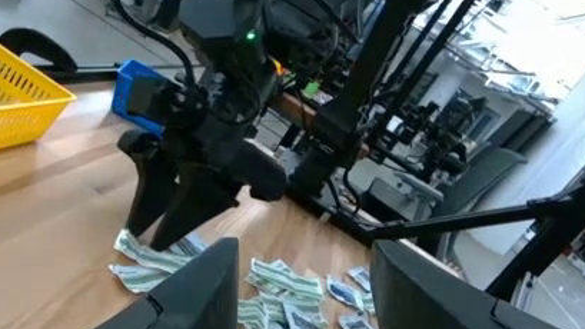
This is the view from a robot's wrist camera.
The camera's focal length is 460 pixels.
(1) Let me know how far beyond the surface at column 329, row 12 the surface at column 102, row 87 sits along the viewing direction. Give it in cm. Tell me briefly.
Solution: Just about 26.0 cm.
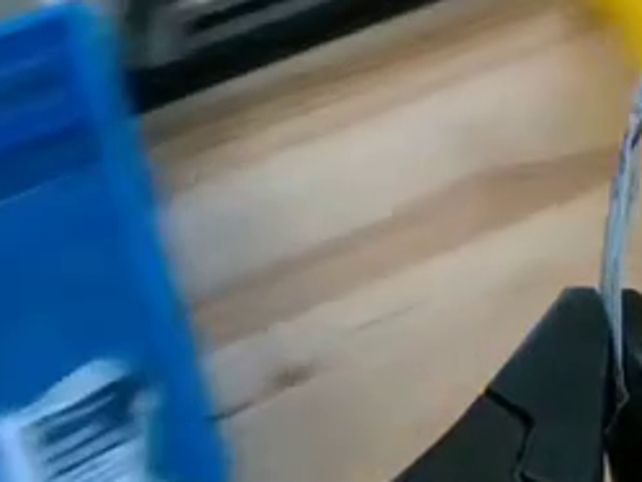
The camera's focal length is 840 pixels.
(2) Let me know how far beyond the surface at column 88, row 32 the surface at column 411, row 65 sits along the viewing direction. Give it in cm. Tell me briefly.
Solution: Just about 4.5 cm.
